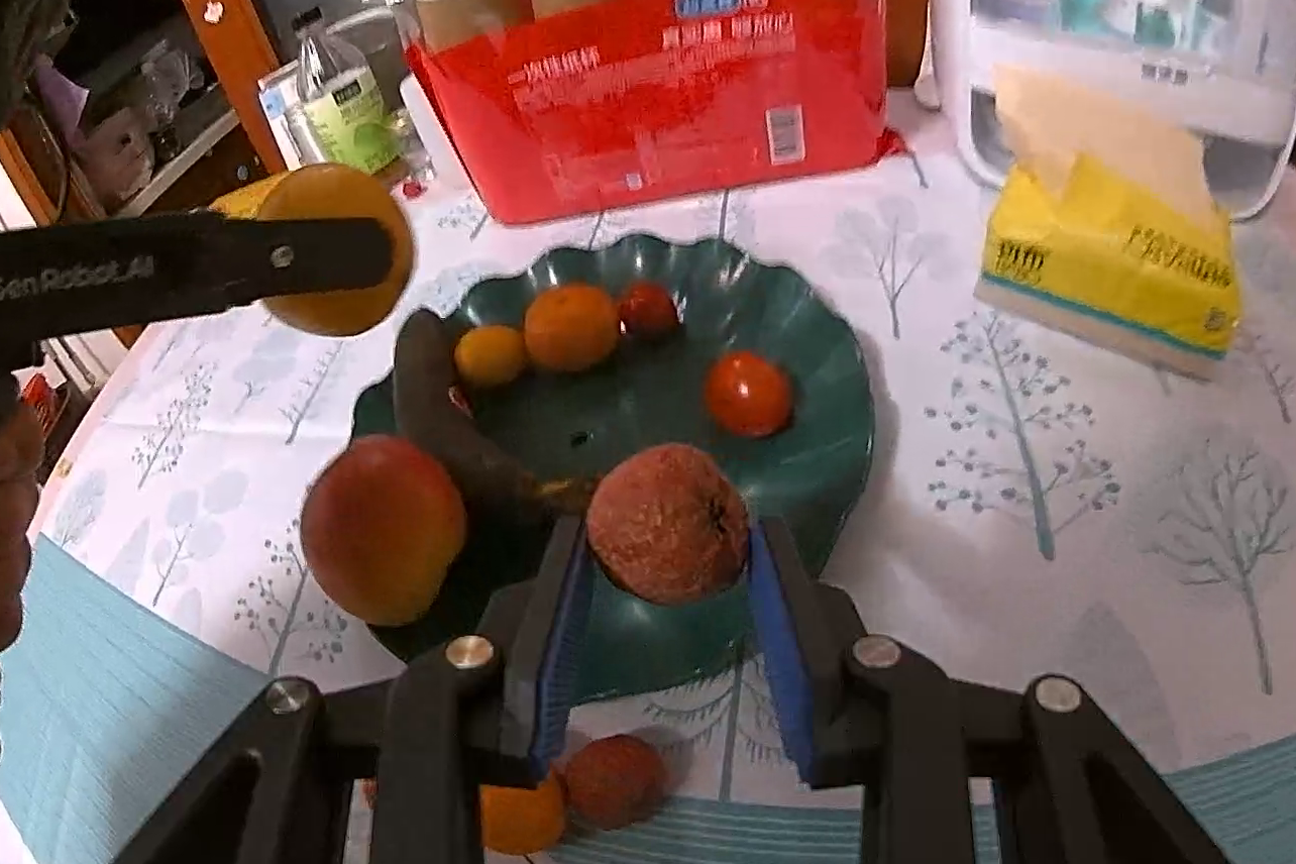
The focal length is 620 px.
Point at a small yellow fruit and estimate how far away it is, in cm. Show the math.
Position in the image: (492, 352)
Edge pixels: (456, 365), (526, 347)
Apparent size = √((526 − 456)² + (365 − 347)²) = 72 px
True size ≈ 3.6 cm
Depth = focal length × true size ÷ apparent size = 620 × 3.6 ÷ 72 = 31.0 cm
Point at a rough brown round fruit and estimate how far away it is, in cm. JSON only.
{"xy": [667, 522], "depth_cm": 10.5}
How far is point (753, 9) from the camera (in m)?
0.290
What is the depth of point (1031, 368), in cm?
25.0
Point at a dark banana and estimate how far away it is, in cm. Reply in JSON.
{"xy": [440, 402], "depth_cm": 26.2}
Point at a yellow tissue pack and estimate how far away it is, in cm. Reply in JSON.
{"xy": [1112, 276], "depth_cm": 22.1}
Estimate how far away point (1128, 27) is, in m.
0.230
